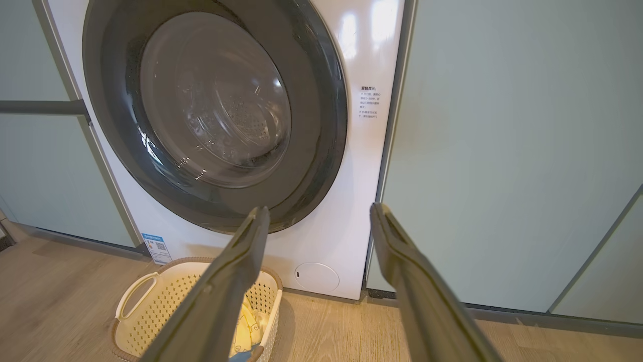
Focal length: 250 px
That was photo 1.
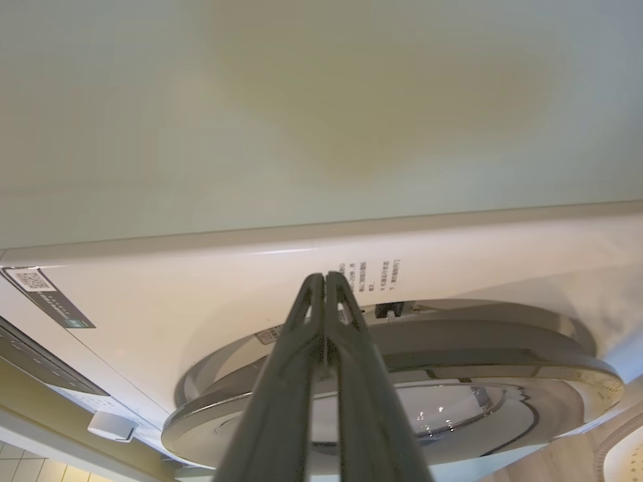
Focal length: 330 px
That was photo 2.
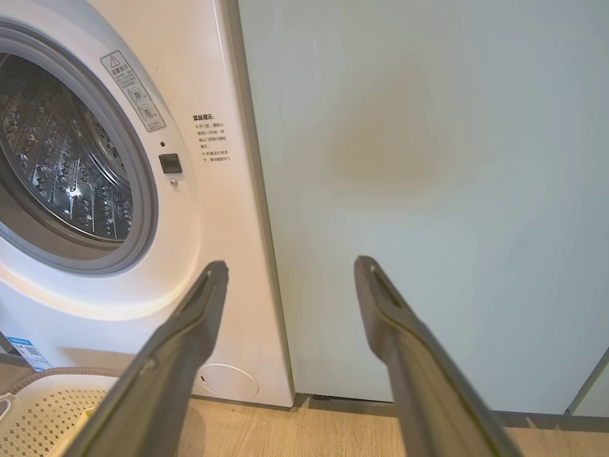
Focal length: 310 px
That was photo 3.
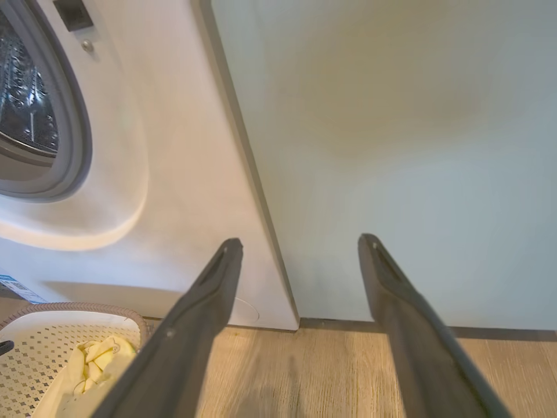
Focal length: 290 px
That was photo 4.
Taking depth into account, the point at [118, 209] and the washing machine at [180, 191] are 118 mm apart.
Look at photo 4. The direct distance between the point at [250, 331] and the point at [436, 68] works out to 481 mm.
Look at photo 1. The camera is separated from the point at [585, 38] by 293 mm.
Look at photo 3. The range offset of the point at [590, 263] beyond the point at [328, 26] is 83 mm.
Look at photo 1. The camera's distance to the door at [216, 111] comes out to 452 mm.
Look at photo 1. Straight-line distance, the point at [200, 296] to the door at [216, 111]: 448 mm.
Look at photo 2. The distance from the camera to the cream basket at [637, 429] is 377 mm.
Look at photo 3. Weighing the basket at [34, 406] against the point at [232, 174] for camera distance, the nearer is the point at [232, 174].
